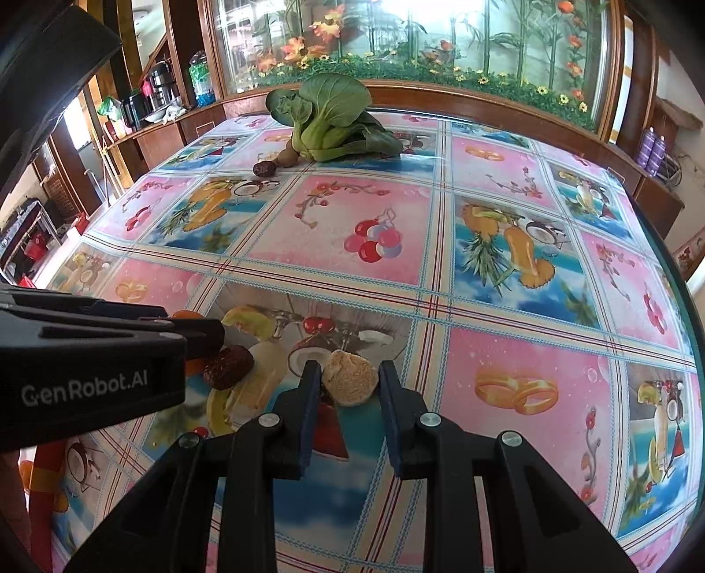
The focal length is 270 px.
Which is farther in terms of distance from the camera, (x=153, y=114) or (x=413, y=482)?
(x=153, y=114)

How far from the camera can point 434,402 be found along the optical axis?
113 millimetres

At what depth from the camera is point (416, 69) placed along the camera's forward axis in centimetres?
73.5

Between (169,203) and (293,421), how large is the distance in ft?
0.96

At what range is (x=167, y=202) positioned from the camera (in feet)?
0.82

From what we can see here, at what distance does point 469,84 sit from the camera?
28.05 inches

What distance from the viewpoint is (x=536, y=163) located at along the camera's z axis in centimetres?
25.5

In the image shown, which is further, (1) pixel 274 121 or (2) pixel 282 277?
(1) pixel 274 121

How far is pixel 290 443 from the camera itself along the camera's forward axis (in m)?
0.07

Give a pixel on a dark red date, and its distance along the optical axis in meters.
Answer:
[226, 366], 0.117 meters

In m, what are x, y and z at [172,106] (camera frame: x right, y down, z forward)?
(-0.862, -0.934, 0.857)

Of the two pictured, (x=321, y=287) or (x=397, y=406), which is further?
(x=321, y=287)

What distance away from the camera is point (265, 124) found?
14.77 inches

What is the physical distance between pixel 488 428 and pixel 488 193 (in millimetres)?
206

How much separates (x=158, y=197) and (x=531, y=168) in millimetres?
462

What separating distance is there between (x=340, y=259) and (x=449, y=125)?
0.30 metres

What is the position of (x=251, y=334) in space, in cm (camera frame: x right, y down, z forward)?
(-5.3, 2.0, 14.0)

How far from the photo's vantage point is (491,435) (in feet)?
0.33
